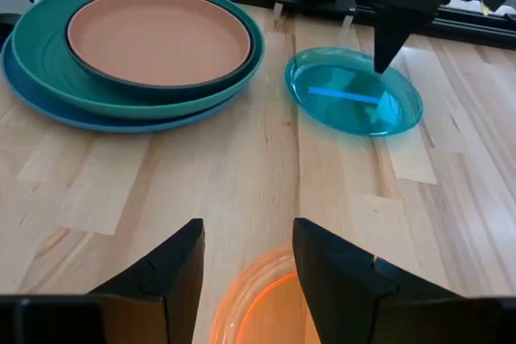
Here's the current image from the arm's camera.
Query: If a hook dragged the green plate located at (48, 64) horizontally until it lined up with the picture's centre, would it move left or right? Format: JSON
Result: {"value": "right"}
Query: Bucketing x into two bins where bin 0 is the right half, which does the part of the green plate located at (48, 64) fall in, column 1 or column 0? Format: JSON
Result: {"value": "column 1"}
